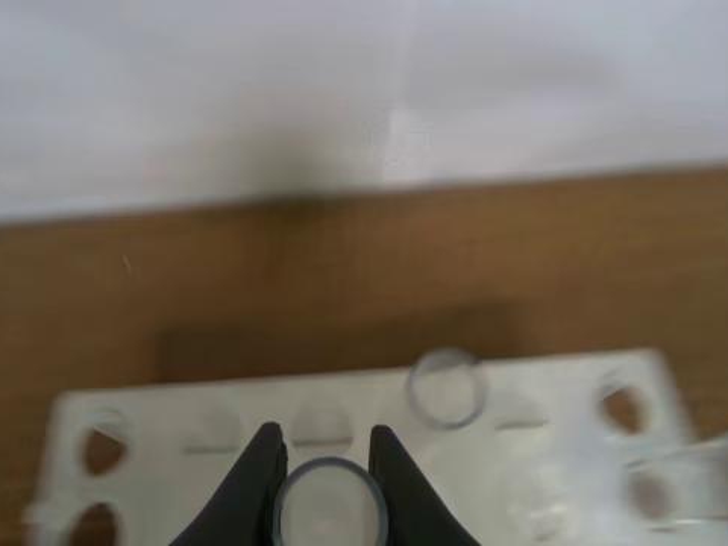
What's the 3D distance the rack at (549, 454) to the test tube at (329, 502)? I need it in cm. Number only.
8.7
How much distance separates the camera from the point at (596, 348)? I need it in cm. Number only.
25.6
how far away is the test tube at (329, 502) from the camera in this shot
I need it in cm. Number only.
7.1
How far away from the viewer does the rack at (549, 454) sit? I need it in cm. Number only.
13.6
